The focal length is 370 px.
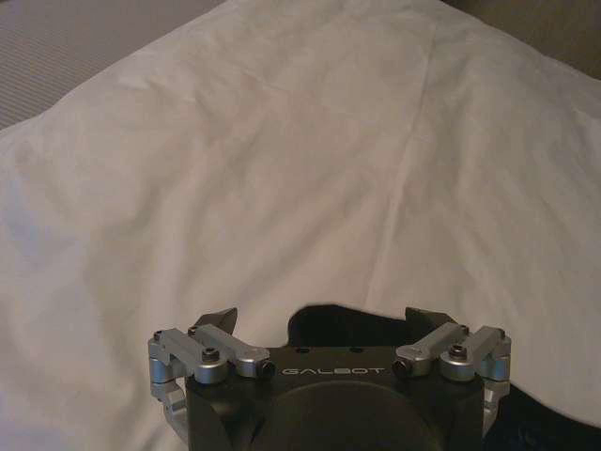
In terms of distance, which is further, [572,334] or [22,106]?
[22,106]

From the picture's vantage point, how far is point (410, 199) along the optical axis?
1.411 ft

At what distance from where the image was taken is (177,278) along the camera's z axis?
0.296 m

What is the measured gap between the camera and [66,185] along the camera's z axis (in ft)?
1.041

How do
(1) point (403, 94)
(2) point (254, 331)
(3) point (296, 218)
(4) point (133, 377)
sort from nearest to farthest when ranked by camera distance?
(4) point (133, 377), (2) point (254, 331), (3) point (296, 218), (1) point (403, 94)

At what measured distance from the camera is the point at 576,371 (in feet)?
1.149

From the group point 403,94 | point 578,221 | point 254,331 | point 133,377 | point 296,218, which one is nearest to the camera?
point 133,377

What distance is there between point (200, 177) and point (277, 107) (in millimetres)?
179

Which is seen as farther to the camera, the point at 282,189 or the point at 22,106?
the point at 22,106

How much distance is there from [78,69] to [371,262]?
0.688 metres

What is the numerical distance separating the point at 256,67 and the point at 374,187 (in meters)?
0.270

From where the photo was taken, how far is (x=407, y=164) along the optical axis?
1.542ft

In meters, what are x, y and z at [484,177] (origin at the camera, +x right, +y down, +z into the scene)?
(0.257, -0.074, 0.518)

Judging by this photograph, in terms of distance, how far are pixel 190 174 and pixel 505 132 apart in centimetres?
53.5

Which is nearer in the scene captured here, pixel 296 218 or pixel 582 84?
pixel 296 218

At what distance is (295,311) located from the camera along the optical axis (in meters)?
0.306

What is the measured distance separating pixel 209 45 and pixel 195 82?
0.403ft

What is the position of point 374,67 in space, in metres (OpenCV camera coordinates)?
(0.125, -0.276, 0.629)

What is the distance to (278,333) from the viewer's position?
0.291 meters

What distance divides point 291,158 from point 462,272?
0.224 meters

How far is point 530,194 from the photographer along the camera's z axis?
52.1 centimetres

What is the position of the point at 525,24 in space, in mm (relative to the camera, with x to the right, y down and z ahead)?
(1609, -1466, 2638)

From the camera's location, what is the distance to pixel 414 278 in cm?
35.9
